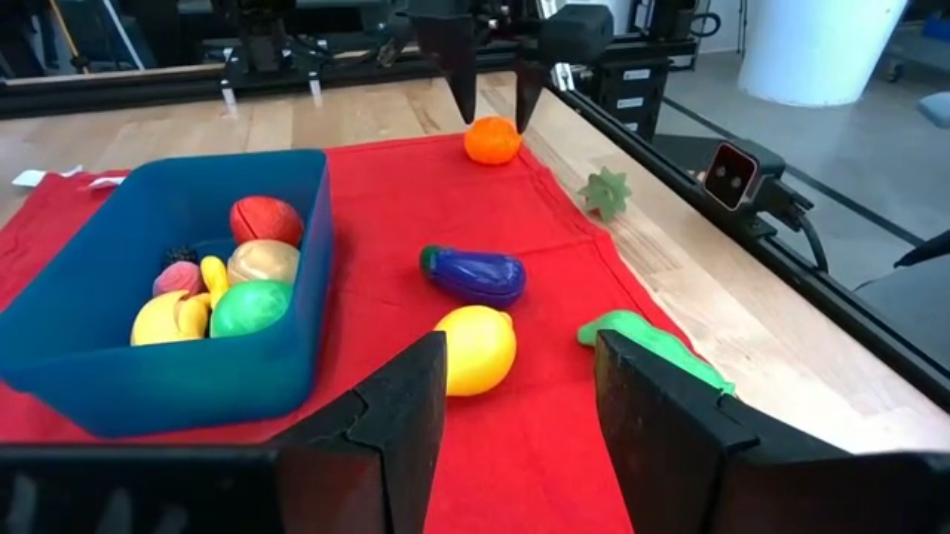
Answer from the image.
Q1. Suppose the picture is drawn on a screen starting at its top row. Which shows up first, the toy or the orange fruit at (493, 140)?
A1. the orange fruit

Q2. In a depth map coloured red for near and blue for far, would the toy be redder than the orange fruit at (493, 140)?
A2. yes

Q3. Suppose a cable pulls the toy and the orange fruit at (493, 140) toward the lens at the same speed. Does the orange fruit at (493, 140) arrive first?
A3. no

